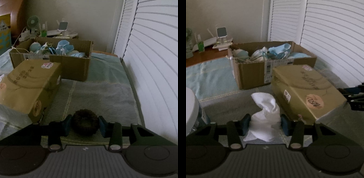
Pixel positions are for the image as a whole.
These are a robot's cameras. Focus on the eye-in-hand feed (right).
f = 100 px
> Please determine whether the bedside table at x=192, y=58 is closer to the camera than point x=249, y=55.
no
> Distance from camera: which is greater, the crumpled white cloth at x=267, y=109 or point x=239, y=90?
I think point x=239, y=90.
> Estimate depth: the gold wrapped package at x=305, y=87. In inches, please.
Roughly 6.2 inches.
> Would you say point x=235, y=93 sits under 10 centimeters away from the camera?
no
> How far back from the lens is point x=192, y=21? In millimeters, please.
461 millimeters from the camera.
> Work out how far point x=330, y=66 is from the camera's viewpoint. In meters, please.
It's 0.374 meters away.
